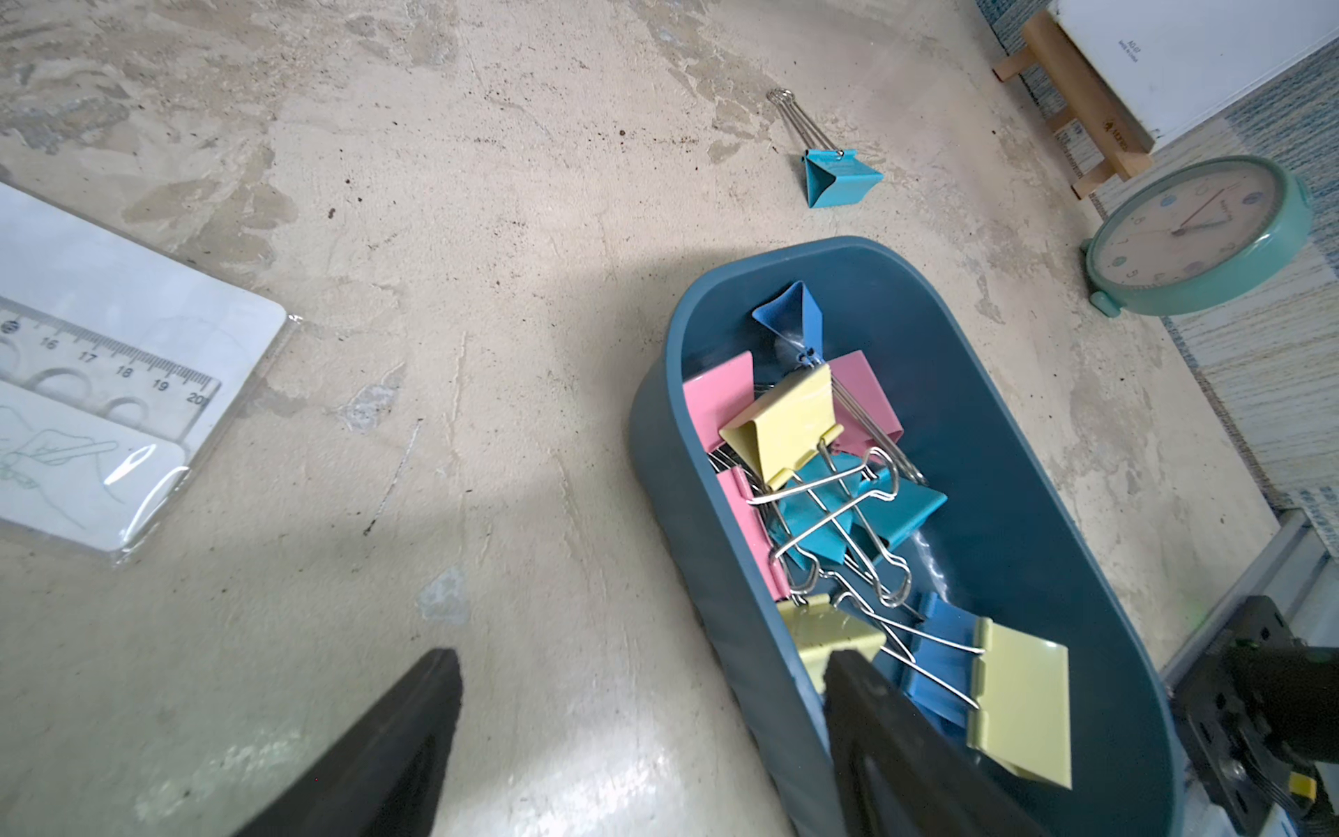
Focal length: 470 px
Which object, the yellow binder clip @ x=778, y=431 or the pink clip @ x=853, y=370, has more distance to the camera?
Answer: the pink clip
depth of the green clock @ x=1211, y=231
[cm] A rough figure will do.
Answer: about 38 cm
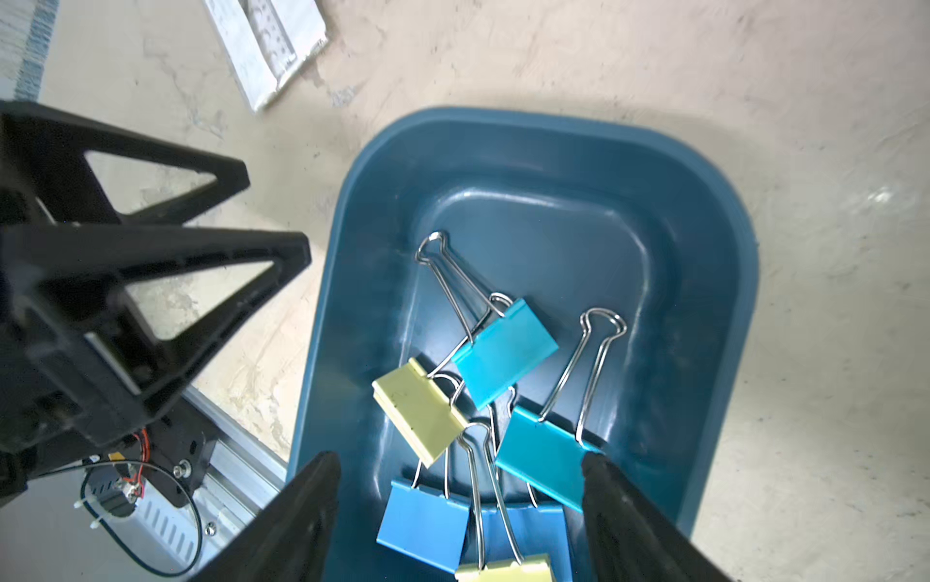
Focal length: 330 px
depth of the yellow clip @ x=411, y=398
[cm] A rough figure will do.
Answer: about 19 cm
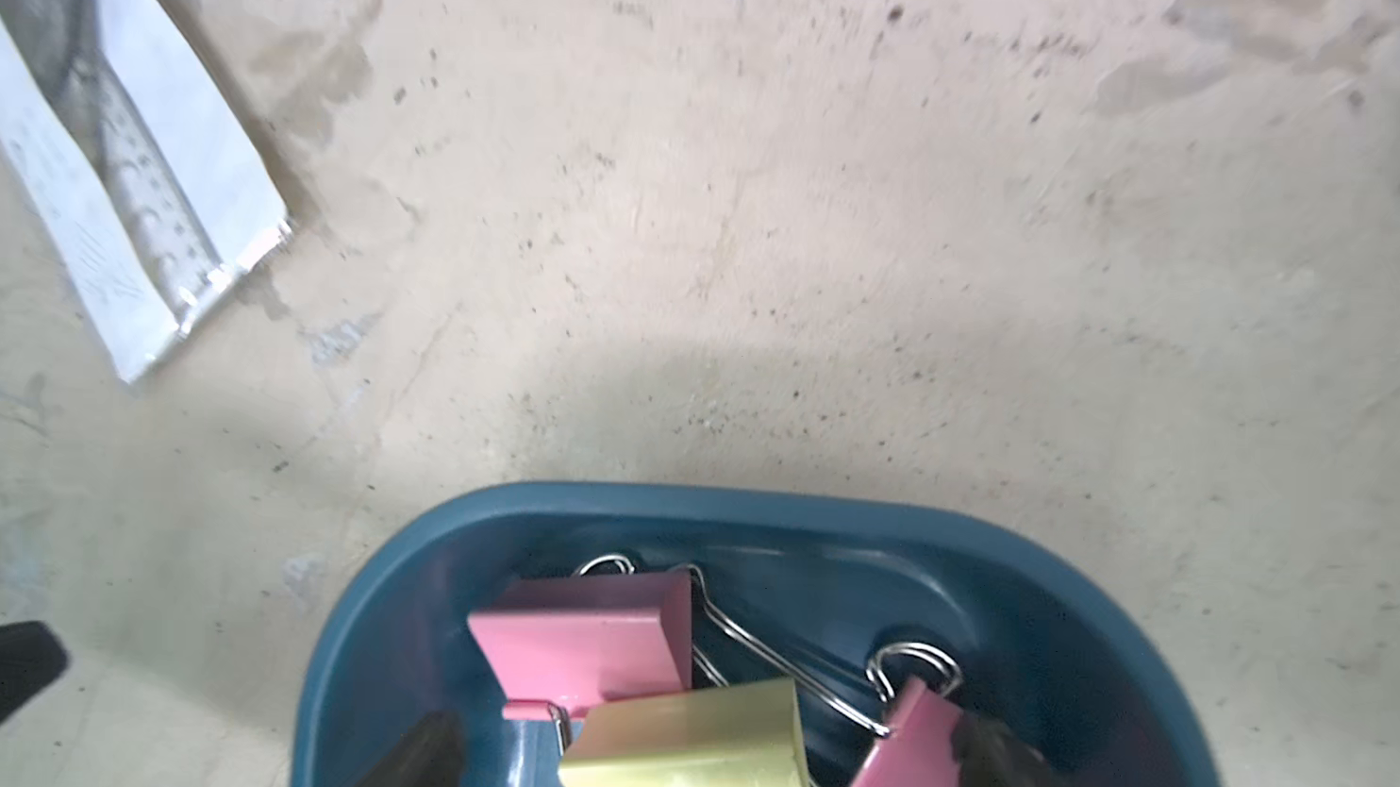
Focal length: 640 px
depth of the yellow clip @ x=682, y=772
[cm] A rough figure will do.
Answer: about 14 cm
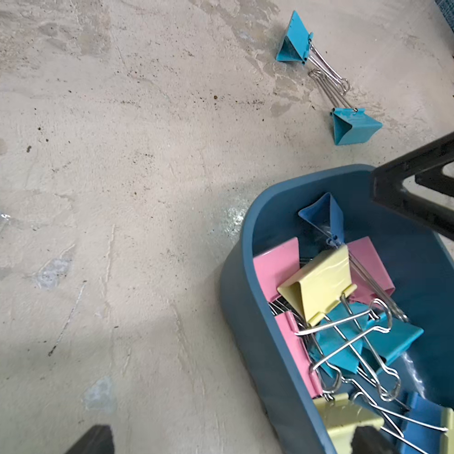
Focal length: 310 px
depth of the blue clip @ x=355, y=126
[cm] A rough figure will do.
Answer: about 30 cm
